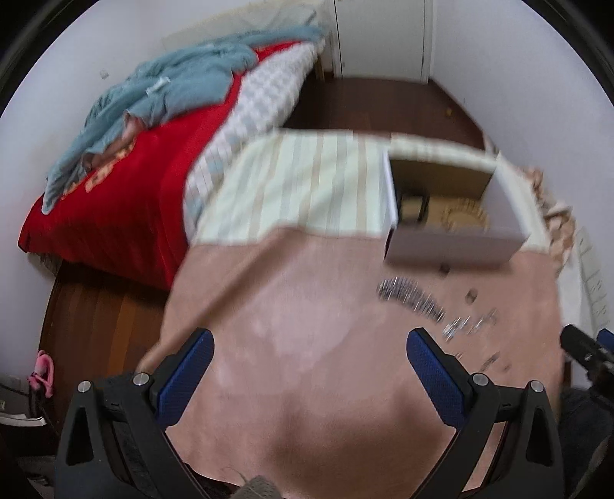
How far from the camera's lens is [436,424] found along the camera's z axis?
0.171 m

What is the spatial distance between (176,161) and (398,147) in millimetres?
404

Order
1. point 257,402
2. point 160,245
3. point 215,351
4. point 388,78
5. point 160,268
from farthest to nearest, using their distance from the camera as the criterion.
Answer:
1. point 388,78
2. point 160,268
3. point 160,245
4. point 215,351
5. point 257,402

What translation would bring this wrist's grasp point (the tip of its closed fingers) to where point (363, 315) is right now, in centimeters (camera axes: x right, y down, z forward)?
(5.8, 2.4, 11.1)

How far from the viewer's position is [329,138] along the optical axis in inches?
15.89

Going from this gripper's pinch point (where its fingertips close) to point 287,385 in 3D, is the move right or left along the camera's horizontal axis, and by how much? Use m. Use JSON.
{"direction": "left", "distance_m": 0.021}

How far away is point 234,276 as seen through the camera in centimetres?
25.9

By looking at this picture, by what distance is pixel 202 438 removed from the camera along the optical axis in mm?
186

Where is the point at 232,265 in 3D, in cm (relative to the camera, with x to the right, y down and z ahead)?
(-9.7, 0.7, 28.8)

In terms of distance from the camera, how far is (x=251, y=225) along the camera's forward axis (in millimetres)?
316

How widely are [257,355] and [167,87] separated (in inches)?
30.46

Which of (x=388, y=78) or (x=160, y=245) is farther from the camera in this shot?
(x=388, y=78)

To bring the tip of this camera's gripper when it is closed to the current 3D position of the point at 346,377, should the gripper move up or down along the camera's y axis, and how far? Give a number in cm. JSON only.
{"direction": "down", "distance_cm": 8.2}

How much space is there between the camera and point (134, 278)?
546 mm

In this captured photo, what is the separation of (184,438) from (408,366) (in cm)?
26.4

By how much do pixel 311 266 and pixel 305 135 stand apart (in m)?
0.294

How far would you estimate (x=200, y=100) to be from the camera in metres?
0.473

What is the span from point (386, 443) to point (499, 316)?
0.197 m

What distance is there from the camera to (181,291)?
280mm

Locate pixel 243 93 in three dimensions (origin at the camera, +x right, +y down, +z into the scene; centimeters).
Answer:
(-18.8, -48.1, 53.7)

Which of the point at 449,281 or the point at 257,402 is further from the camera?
the point at 449,281

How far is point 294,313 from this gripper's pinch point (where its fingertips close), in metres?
0.124

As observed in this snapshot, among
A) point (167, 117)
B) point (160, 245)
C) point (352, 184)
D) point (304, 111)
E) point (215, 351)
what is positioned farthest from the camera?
point (304, 111)

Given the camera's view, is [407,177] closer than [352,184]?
Yes

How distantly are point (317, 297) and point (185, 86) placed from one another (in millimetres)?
687

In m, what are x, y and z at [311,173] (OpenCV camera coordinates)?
(0.005, -0.136, 0.351)

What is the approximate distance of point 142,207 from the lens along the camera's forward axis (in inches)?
13.58
